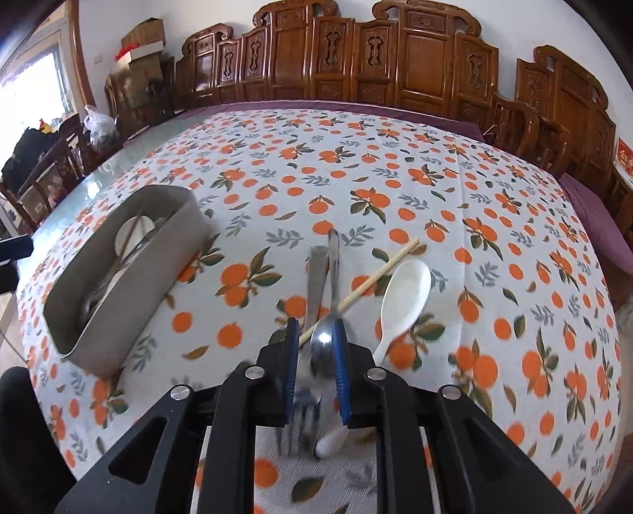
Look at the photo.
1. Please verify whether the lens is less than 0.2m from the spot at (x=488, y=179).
nope
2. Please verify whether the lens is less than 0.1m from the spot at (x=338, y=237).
nope
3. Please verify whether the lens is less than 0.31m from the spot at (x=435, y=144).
nope
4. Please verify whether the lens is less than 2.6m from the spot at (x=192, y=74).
yep
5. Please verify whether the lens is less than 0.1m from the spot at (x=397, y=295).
nope
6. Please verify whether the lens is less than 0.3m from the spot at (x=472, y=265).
yep
